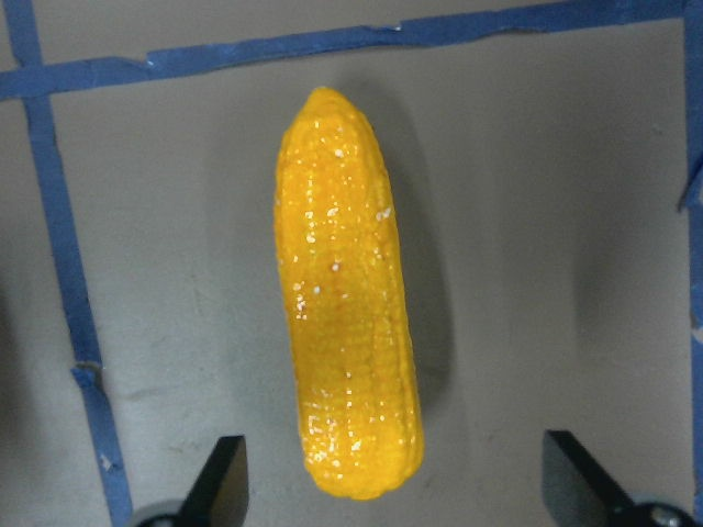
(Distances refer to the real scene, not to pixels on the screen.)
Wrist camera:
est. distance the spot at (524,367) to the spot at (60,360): 17.9 centimeters
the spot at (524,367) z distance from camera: 19.9 centimeters
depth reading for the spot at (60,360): 19.4 centimeters
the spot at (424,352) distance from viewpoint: 19.7 centimeters
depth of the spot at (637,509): 10.5 centimeters
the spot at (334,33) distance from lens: 17.7 centimeters
